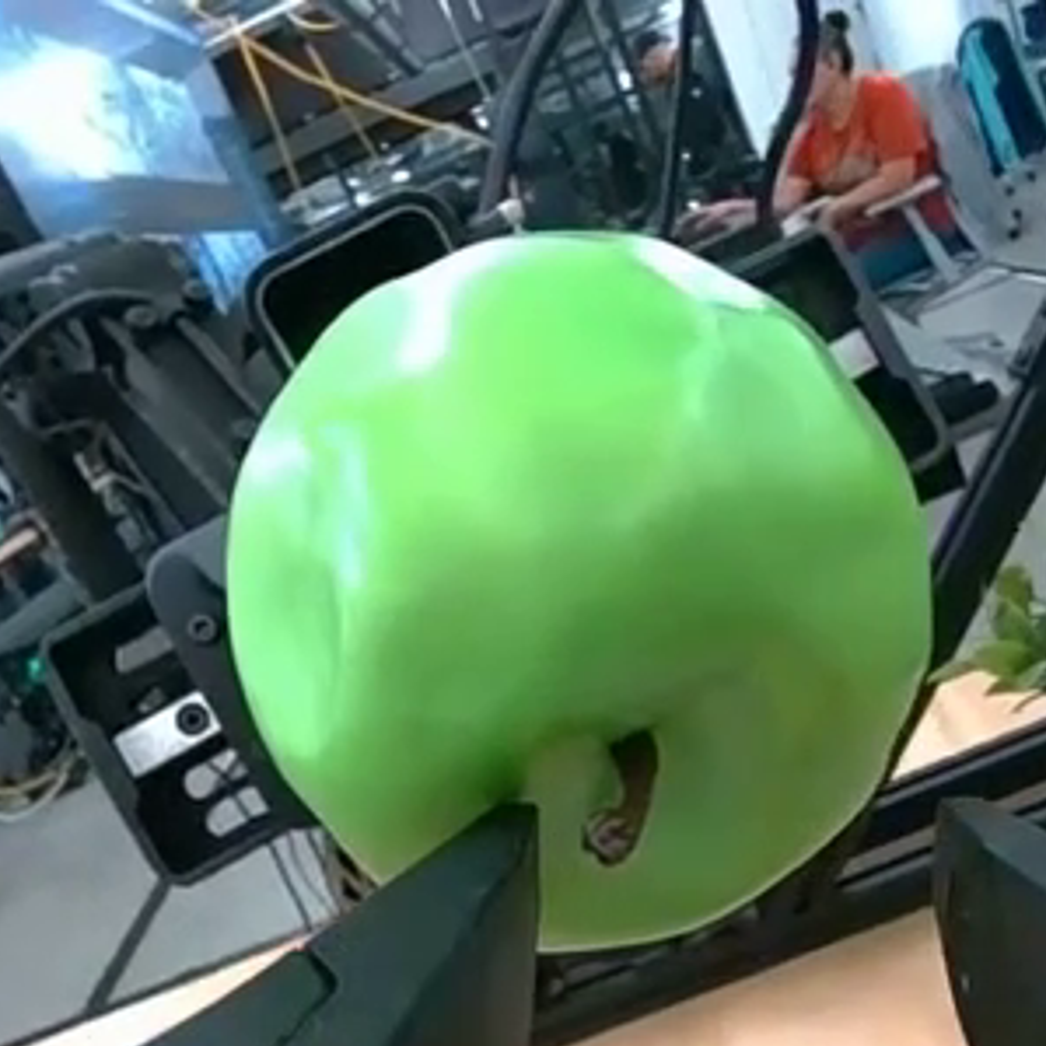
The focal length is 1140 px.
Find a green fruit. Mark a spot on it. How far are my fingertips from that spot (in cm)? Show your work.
Where the fingertips would meet: at (733, 841), depth ≈ 11.0 cm
Green fruit: at (585, 543), depth ≈ 9.6 cm
Ahead = object depth - fingertip depth = 9.6 - 11.0 = -1.4 cm
Right of the fingertips ≈ -1.4 cm
Down from the fingertips ≈ -2.7 cm
Distance = √(ahead² + right² + down²) = √((-1.4)² + (-1.4)² + (-2.7)²) = 3.3 cm
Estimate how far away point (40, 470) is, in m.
0.887
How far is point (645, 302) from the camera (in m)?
0.104
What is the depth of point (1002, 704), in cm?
55.9
